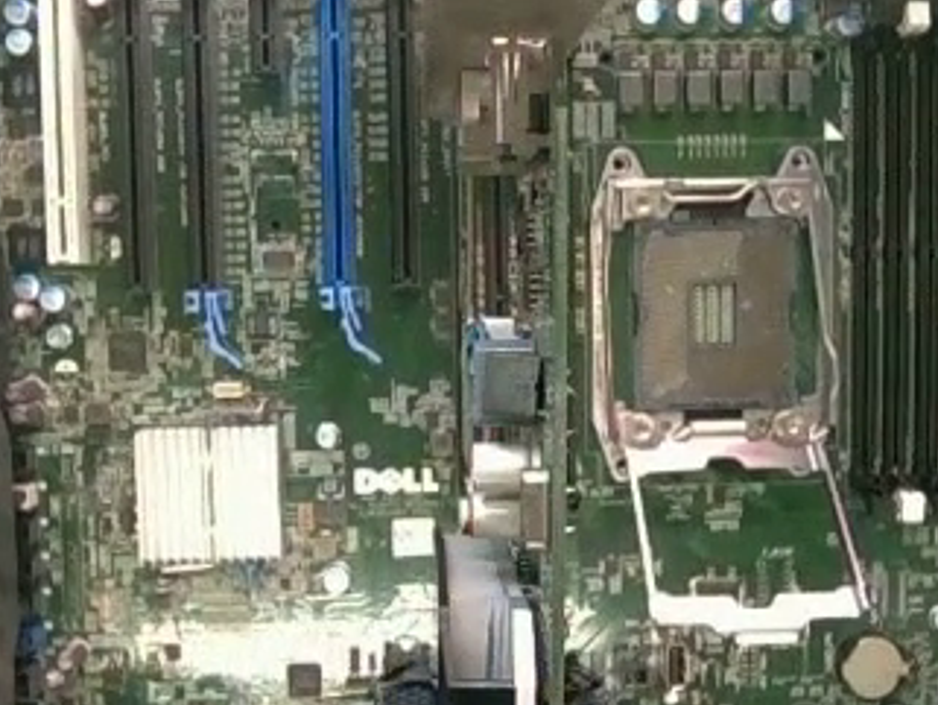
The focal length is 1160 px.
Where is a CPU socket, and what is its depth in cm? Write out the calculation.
Location: (708, 264)
Edges: (711, 178), (716, 462)
Size in pixels = √((716 - 711)² + (462 - 178)²) = 284 px
Actual size ≈ 8.7 cm
Distance = focal length × actual size / size in pixels = 1160 × 8.7 / 284 = 35.5 cm
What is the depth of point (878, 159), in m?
0.36
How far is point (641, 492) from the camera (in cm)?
36.3
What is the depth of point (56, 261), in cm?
34.1
